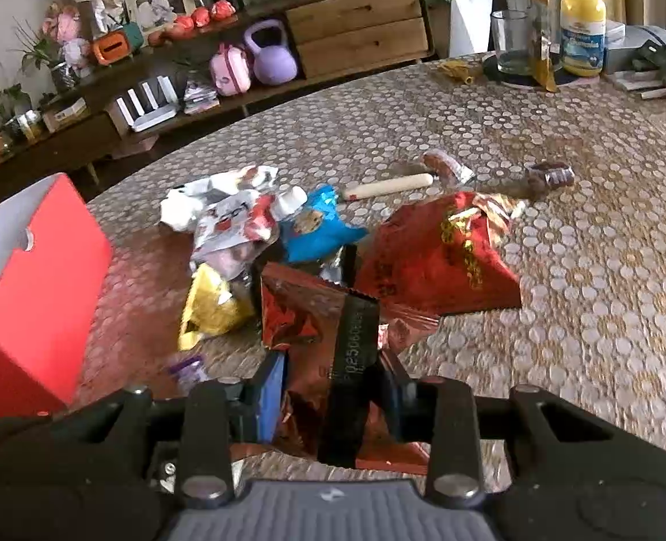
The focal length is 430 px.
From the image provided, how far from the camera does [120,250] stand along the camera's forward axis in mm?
434

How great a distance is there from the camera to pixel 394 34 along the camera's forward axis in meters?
1.47

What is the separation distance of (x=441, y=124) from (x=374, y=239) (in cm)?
23.7

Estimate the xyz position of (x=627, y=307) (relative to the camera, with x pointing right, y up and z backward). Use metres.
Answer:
(0.193, -0.025, -0.234)

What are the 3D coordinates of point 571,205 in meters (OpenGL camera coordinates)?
(0.195, 0.052, -0.311)

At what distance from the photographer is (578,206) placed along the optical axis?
0.31 m

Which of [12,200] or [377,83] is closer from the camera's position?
[12,200]

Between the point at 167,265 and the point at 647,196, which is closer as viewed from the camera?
the point at 647,196

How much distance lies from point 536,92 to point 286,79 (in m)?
1.32

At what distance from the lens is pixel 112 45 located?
4.839 ft

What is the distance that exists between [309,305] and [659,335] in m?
0.22

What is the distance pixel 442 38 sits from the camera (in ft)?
4.99

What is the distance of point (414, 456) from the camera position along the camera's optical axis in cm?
12.6

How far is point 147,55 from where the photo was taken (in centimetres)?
148.3

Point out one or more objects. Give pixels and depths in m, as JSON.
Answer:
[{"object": "open red box", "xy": [13, 311], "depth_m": 0.254}, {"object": "counter", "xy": [623, 277], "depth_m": 0.250}, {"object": "dark red foil bag", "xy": [318, 334], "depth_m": 0.141}]

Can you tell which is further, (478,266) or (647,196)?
(647,196)

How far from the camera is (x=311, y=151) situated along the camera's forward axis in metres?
0.47

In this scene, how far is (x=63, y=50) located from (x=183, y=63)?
24.77 inches
